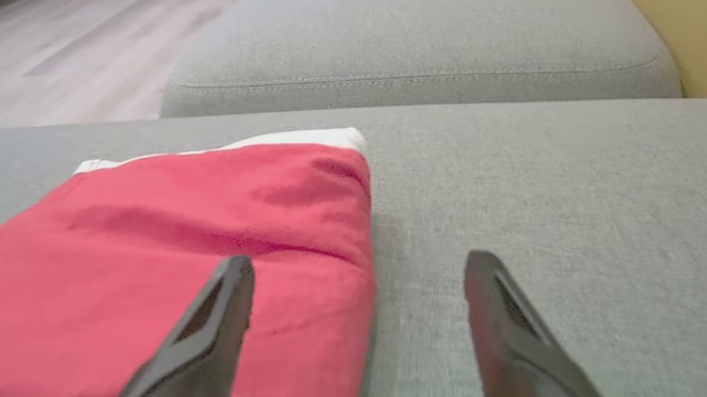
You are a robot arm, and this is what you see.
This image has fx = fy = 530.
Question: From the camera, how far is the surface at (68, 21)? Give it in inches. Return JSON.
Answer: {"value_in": 86.1}

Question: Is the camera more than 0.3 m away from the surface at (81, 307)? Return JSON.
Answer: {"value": false}

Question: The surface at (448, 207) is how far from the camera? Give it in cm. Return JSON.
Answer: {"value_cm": 26.5}

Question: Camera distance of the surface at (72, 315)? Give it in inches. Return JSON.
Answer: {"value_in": 6.5}

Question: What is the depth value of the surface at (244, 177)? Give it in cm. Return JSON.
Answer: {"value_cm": 21.5}

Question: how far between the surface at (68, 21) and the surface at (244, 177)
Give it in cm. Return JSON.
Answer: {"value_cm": 238.5}

